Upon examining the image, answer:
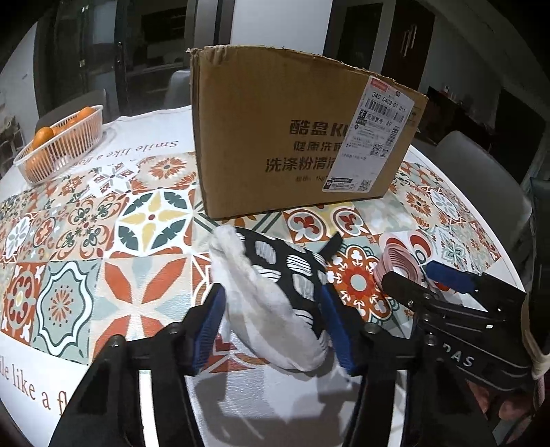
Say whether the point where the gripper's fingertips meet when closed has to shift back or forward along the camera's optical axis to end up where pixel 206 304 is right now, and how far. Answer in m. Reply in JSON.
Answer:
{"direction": "back", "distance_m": 0.034}

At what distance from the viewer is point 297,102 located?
0.422 feet

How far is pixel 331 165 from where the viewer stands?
0.186 m

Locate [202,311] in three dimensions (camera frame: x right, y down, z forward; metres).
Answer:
(-0.033, 0.036, 0.090)

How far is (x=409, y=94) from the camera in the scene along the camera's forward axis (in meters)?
0.139

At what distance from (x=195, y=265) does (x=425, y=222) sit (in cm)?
28.9

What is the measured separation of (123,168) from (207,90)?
23.0cm

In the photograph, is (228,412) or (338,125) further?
(338,125)

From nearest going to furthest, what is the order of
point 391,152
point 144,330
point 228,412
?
point 228,412, point 144,330, point 391,152

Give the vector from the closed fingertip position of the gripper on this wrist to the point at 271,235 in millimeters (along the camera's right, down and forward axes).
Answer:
(-1, -33, 61)

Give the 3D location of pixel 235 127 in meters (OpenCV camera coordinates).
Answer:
(-0.025, -0.073, 0.130)

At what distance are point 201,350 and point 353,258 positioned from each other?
0.509 ft

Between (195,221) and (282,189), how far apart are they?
0.087 metres

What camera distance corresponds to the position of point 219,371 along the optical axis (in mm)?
111

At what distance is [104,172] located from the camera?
23.9 cm

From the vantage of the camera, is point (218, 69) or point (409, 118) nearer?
point (218, 69)

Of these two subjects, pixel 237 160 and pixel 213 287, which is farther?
pixel 237 160

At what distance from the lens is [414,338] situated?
7.8 centimetres

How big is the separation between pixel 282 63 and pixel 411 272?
7.79 inches

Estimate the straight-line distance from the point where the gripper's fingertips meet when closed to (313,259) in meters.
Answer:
0.039

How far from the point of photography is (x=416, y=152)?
0.437 metres

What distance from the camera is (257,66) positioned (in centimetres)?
10.1

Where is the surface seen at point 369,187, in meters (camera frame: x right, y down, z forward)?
(0.116, -0.055, 0.230)

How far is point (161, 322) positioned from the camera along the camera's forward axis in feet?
0.412

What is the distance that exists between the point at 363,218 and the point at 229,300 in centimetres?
17.4

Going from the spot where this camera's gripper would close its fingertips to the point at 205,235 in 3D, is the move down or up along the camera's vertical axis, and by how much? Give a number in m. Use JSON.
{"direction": "up", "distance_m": 0.033}

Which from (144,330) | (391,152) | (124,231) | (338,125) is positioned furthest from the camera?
(391,152)
